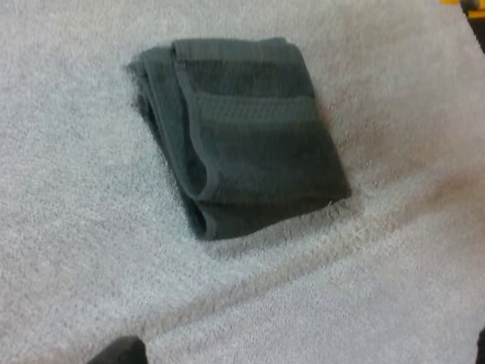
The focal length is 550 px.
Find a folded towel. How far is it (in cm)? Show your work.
Location: (246, 137)
Edges: (205, 38), (271, 223)
Size in the image = √((271 - 205)² + (223 - 38)²) = 196 px
Real size ≈ 15.9 cm
Distance from the camera = focal length · real size / size in the image = 550 · 15.9 / 196 = 44.6 cm
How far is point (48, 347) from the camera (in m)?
0.337
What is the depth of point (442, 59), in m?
0.624
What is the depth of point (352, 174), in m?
0.506
